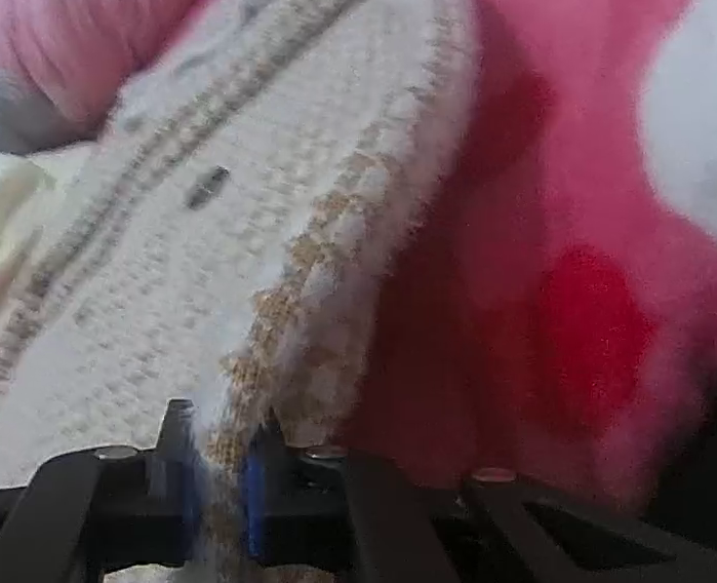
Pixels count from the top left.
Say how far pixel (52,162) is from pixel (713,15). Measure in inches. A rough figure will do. That's roughly 32 in.
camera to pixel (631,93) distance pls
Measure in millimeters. About 192 mm.
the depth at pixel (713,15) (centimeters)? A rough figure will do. Estimated at 18 cm.
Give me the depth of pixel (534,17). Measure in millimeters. I'd say 256 mm.
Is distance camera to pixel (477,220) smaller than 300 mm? yes
